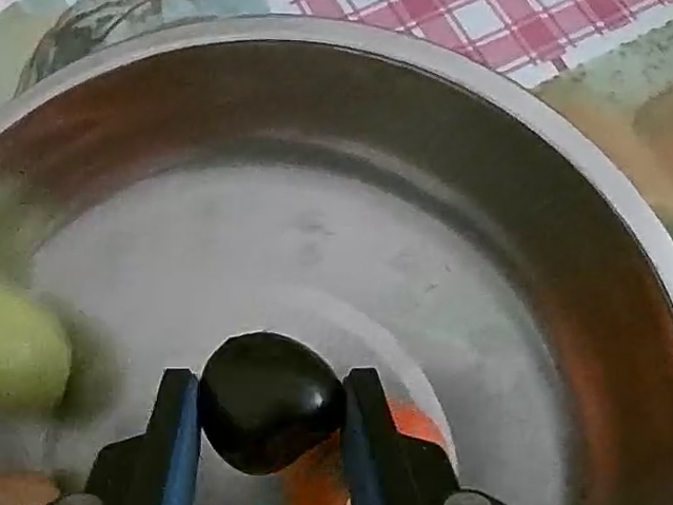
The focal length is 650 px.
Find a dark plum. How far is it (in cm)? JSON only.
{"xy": [271, 404], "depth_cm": 11.7}
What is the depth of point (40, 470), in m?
0.173
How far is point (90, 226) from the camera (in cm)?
18.8
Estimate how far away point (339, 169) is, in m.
0.173
